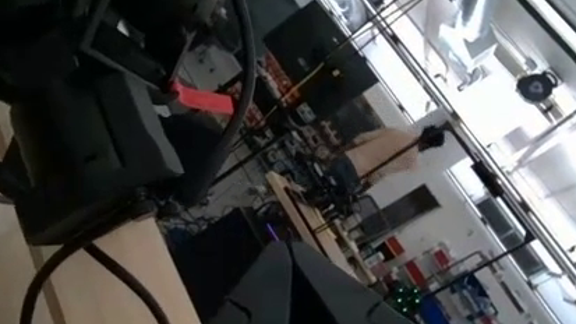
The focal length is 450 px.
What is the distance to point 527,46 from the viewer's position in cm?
400.5

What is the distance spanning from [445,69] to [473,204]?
1379 mm

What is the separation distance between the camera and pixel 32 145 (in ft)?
0.645

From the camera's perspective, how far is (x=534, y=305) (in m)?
4.884

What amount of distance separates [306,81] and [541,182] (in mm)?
3373

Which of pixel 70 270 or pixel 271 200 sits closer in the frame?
pixel 70 270

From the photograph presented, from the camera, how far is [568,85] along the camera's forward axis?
12.673ft

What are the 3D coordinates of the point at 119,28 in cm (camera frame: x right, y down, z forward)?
(-8.7, -6.8, 22.7)

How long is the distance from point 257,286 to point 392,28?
16.775 ft

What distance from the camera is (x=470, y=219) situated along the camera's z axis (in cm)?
439.3

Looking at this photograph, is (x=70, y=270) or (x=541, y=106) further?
(x=541, y=106)

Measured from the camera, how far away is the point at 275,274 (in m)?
0.084

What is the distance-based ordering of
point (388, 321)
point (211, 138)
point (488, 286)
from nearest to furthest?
point (388, 321) → point (211, 138) → point (488, 286)

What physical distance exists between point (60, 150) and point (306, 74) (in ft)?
8.472

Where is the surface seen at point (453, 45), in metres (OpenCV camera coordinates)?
(1.543, -1.088, 4.469)

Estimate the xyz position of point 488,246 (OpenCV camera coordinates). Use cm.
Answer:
(185.0, 78.9, 436.5)

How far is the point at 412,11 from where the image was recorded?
15.666 ft

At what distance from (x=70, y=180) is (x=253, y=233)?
80.02 inches

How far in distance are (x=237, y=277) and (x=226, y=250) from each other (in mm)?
140

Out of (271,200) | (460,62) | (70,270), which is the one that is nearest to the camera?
(70,270)

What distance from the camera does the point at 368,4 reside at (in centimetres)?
487.9

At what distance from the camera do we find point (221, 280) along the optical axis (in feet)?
7.215

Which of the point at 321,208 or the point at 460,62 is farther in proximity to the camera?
the point at 460,62
